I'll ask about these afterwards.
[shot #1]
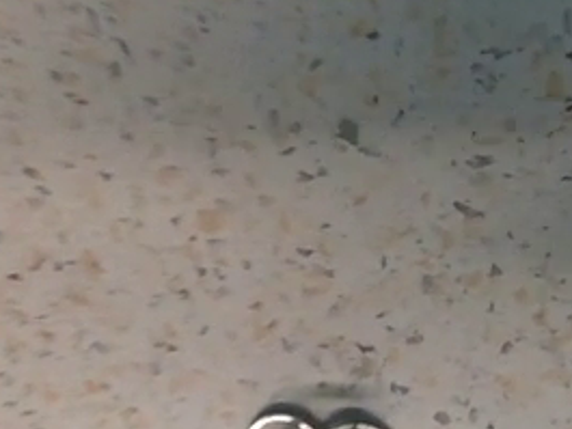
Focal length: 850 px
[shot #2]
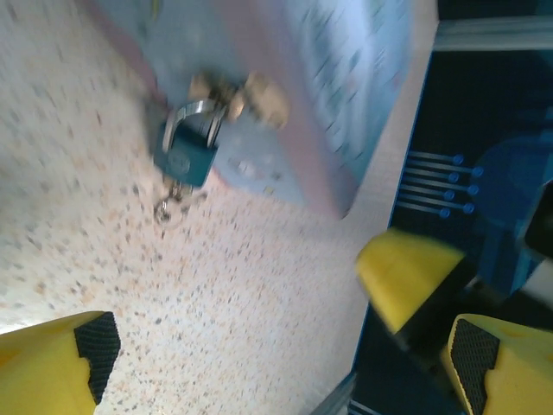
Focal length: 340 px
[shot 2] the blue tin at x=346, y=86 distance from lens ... 13.5cm
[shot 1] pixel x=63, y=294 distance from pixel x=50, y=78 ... 3.9cm
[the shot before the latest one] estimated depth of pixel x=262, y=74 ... 13.4cm
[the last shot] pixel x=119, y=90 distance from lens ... 13.3cm
